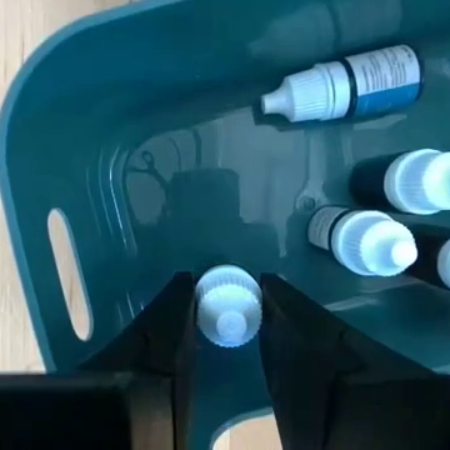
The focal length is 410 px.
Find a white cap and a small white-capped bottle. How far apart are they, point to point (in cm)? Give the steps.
White cap: pixel (435, 180), depth ≈ 10.1 cm
Small white-capped bottle: pixel (226, 288), depth ≈ 9.3 cm
Gap in the image plane ≈ 5.9 cm
Depth gap = 10.1 − 9.3 = 0.8 cm
Total distance = √(gap in the image plane² + depth gap²) = √(5.9² + 0.8²) = 6.0 cm
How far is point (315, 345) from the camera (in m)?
0.067
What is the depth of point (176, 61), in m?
0.105
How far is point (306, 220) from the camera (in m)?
0.141
